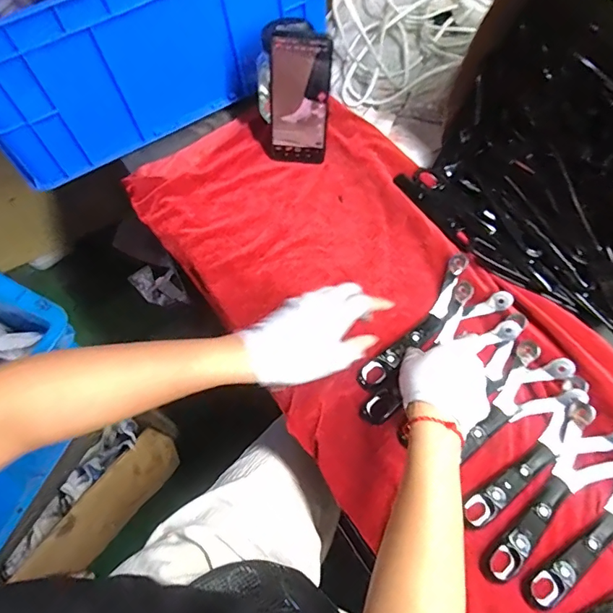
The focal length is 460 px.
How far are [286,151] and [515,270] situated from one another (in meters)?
0.347

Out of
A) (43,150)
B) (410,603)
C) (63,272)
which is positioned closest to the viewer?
(410,603)

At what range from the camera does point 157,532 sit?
551 millimetres

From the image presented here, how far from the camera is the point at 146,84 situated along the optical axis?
62.1 cm

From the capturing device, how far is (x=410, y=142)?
2.234ft

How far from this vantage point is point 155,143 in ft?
2.230

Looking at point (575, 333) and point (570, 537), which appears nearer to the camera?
point (570, 537)

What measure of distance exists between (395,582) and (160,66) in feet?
2.124

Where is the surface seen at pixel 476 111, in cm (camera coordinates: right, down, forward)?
(22.2, -25.4, 59.9)

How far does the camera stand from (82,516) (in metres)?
0.741

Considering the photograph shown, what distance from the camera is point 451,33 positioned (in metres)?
0.773

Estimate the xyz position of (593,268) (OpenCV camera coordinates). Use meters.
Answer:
(0.345, -0.046, 0.553)

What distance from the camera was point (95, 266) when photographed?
1.395 m

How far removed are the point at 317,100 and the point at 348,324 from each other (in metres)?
0.329

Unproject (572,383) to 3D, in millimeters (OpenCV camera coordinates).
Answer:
(293, 85, 505)

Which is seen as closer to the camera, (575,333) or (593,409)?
(593,409)

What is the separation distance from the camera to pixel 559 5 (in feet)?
1.675

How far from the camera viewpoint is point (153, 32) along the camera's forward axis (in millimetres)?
577

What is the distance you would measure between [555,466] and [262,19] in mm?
667

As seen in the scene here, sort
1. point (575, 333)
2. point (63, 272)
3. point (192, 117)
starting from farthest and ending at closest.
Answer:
point (63, 272), point (192, 117), point (575, 333)

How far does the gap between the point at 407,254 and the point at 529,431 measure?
25.2 cm

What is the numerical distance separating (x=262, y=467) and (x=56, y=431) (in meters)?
0.272

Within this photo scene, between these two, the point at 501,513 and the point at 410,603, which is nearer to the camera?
the point at 410,603
